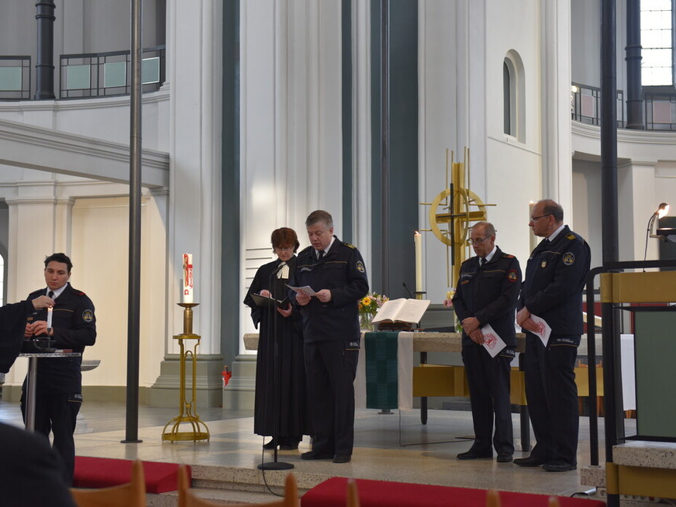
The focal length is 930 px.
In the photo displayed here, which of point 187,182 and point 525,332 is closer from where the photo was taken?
point 525,332

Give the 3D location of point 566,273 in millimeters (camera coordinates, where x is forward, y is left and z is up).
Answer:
(5432, -1333, -115)

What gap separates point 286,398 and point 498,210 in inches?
257

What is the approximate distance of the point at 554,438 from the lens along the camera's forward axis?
548cm

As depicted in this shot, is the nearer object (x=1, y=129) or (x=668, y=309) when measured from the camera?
(x=668, y=309)

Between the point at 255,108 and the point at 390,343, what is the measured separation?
5.35m

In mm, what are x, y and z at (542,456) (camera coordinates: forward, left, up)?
(5606, -1232, -1227)

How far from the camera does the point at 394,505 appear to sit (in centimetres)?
464

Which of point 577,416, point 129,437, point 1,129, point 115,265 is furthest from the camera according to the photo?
point 115,265

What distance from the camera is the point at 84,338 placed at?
5.35 metres

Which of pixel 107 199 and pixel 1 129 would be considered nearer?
pixel 1 129

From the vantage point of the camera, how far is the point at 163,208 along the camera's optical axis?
1264cm

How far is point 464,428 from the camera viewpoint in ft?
26.8

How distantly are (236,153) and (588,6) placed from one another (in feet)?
32.6

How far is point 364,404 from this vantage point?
6703 millimetres

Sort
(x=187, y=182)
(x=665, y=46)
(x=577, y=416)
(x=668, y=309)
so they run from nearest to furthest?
(x=668, y=309) < (x=577, y=416) < (x=187, y=182) < (x=665, y=46)

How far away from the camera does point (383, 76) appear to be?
35.7ft

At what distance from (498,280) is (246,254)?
19.0ft

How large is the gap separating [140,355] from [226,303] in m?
2.31

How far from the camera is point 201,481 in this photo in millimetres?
5768

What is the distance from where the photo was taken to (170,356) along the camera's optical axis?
12060 millimetres

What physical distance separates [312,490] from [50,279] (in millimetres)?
1947

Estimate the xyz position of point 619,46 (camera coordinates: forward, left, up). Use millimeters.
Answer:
(19424, -5864, 4328)
